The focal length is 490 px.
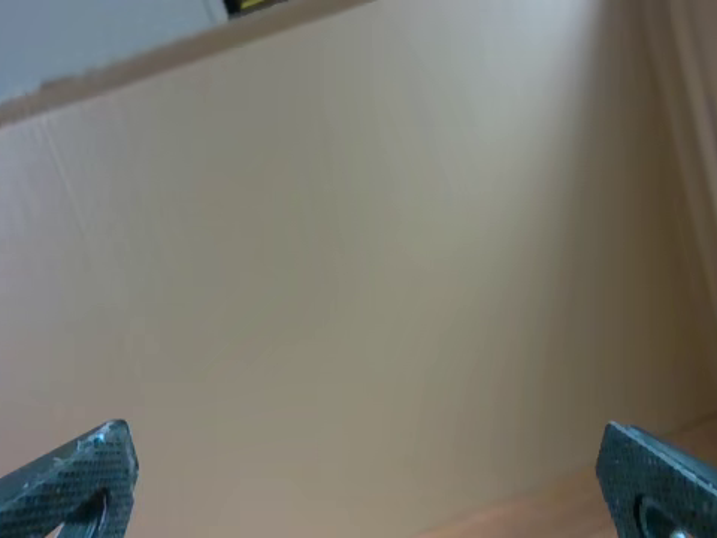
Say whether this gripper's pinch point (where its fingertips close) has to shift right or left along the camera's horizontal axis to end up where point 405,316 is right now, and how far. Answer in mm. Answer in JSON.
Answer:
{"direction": "right", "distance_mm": 63}

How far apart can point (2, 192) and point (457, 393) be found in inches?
26.54

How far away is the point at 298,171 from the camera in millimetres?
656

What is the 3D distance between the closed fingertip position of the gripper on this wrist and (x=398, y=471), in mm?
675

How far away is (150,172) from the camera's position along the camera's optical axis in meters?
0.651

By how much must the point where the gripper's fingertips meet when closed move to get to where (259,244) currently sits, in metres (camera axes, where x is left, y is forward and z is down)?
(0.138, 0.570, -0.068)

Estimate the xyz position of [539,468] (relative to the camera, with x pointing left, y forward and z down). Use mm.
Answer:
(-275, 720, 302)

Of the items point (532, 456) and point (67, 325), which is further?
point (532, 456)

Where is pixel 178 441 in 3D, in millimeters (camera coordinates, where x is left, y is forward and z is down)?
(254, 695, 244)

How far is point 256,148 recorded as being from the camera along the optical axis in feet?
2.135

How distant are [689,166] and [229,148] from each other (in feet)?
2.118

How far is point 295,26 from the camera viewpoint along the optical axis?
0.633 m

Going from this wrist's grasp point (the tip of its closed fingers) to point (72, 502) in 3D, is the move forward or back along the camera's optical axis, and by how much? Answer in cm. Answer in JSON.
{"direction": "back", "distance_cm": 1.9}

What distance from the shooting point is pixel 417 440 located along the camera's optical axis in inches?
27.88

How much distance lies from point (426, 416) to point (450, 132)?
40.6 cm

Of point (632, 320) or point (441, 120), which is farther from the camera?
point (632, 320)

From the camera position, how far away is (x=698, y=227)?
0.680m

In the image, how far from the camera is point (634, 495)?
0.269 feet

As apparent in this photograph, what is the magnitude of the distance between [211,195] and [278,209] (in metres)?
0.091

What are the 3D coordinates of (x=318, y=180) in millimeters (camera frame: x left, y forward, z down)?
(53, 658, -120)

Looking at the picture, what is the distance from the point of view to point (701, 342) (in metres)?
0.706

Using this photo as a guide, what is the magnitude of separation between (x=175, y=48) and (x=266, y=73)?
0.118 m

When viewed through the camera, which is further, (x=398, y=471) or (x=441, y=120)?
(x=398, y=471)

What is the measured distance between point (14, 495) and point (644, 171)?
0.780 m

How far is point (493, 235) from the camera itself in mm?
676
